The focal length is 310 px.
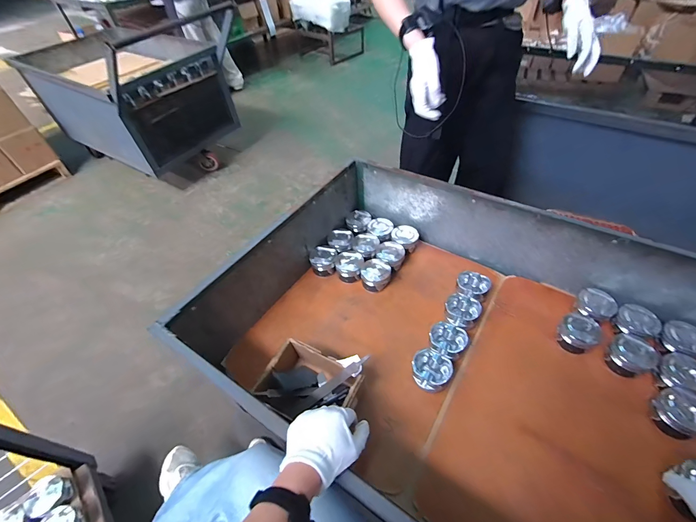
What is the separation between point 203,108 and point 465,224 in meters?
1.943

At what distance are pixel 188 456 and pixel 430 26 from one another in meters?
1.270

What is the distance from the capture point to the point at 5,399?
1.203 meters

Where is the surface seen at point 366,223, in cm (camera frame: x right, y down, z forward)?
(6.3, -12.3, 104.1)

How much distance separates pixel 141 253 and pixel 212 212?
426 mm

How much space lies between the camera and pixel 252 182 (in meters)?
2.071

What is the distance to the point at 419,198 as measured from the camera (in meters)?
0.939

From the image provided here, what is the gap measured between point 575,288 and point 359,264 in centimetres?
58.5

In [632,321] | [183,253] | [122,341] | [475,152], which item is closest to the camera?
[632,321]

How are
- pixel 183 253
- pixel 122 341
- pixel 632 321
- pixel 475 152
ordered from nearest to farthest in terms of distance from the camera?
1. pixel 632 321
2. pixel 475 152
3. pixel 122 341
4. pixel 183 253

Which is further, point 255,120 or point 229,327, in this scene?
point 255,120

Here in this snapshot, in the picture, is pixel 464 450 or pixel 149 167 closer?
pixel 464 450

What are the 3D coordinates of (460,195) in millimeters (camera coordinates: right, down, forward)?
(306, -179, 857)

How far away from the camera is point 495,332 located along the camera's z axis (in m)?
0.782

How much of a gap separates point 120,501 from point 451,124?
5.368ft

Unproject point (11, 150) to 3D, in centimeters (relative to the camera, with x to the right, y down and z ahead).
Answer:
(-210.8, -69.0, 196.7)

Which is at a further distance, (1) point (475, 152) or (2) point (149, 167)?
(2) point (149, 167)

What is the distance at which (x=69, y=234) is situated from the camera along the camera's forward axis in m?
1.845

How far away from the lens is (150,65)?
2.026 meters

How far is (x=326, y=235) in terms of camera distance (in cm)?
99.5

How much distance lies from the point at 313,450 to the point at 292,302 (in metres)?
0.504

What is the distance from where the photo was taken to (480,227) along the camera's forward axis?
34.66 inches

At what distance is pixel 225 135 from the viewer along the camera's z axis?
7.482ft
